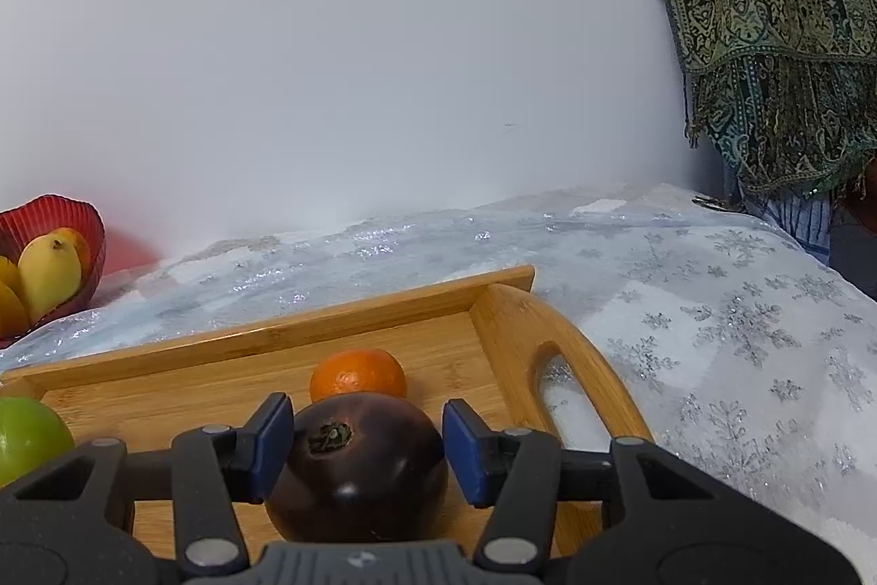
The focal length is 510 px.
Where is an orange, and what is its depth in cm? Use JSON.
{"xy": [352, 369], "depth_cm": 21.3}
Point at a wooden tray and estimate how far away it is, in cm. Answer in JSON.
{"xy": [478, 338], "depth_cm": 27.2}
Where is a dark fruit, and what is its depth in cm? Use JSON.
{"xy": [363, 474], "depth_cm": 13.0}
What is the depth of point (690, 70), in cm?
45.9
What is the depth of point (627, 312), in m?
0.276
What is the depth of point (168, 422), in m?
0.261
